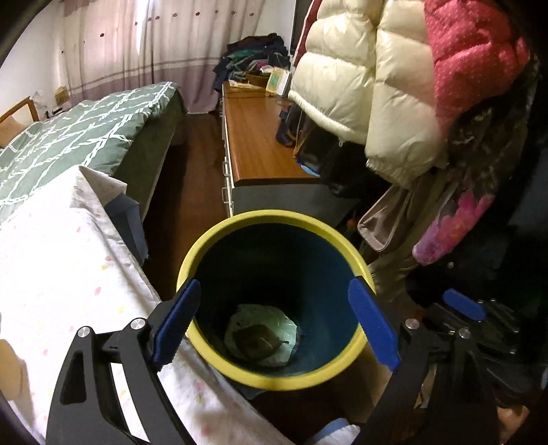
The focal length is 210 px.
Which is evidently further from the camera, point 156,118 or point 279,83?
point 279,83

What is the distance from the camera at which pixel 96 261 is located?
0.15 m

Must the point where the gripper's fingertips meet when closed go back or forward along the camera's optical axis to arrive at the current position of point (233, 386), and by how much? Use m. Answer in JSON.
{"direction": "forward", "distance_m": 0.045}

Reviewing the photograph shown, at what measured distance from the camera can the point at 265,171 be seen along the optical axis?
1.983 feet

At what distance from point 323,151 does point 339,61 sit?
325mm

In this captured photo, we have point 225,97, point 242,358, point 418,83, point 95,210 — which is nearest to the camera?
point 418,83

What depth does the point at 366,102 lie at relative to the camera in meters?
0.24

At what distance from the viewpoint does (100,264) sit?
6.10 inches

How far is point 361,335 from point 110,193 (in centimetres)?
46.0

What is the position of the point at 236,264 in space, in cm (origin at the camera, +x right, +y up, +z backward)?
(-5.6, -6.0, -32.5)

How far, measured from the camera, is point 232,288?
0.36 meters

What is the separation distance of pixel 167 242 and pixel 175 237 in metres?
0.06

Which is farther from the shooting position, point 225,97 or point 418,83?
point 225,97

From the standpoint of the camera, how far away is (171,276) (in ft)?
3.26

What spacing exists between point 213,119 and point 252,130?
6.442 feet

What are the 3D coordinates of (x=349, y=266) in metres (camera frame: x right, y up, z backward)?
(0.109, -0.056, -0.276)

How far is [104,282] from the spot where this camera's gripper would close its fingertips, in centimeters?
15.7

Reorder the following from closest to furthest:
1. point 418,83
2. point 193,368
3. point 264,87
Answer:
point 193,368 < point 418,83 < point 264,87

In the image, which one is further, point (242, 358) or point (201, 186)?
point (201, 186)

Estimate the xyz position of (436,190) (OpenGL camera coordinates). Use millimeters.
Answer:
(290, 63, -283)

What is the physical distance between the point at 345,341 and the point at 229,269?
0.20 meters

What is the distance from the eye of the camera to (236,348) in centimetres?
35.6

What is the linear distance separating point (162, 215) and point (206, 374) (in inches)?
51.16

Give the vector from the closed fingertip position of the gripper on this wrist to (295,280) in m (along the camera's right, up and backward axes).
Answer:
(0.044, -0.065, -0.243)

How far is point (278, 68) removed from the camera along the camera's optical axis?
1235mm

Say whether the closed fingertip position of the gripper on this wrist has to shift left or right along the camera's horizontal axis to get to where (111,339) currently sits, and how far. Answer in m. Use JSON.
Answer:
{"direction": "left", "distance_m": 0.066}

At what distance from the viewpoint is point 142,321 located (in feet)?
0.22
